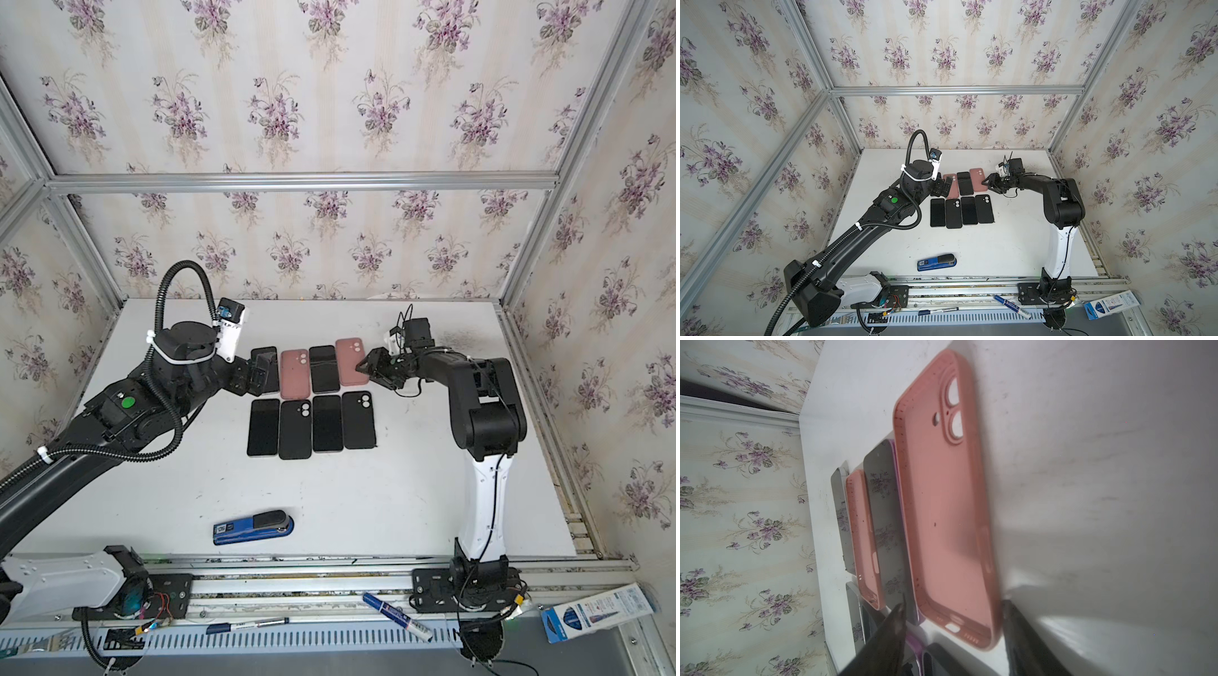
> Find the gripper displacement, left-right and up-down in the camera view, that aligns it with the bare black phone near [884, 514]. In inches, please.
left: 2.6, up: 0.1
> Along the approach vector, what's the offset from the TCP to the bare black phone near [884, 514] (inches)? Just the number.
3.8
